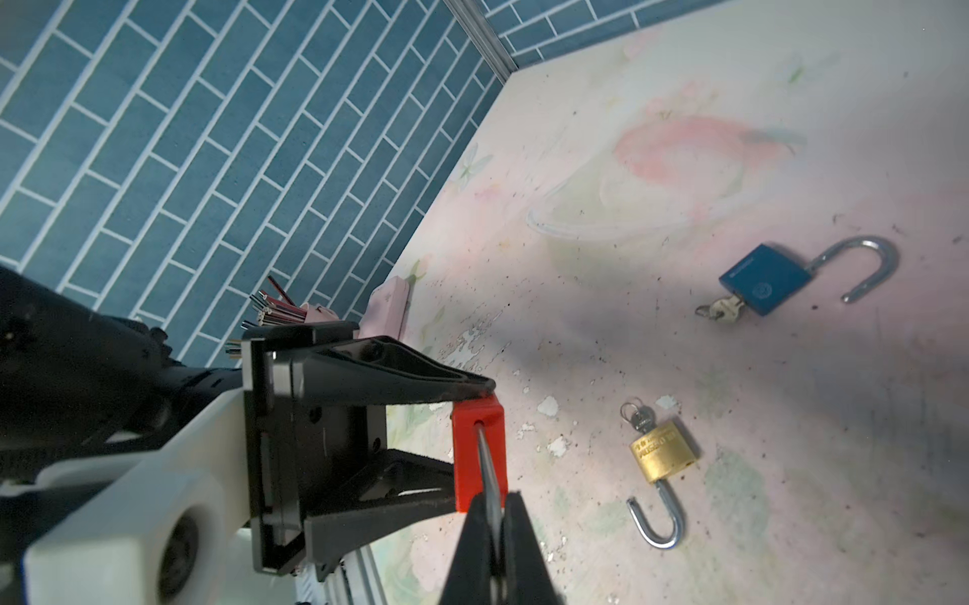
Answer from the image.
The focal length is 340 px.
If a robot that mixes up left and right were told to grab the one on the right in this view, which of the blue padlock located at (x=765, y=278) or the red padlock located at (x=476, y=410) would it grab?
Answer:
the red padlock
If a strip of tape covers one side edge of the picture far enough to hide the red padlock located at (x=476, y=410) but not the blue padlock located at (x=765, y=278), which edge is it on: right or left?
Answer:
left
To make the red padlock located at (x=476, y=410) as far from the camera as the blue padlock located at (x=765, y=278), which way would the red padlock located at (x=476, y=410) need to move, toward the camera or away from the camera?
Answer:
away from the camera
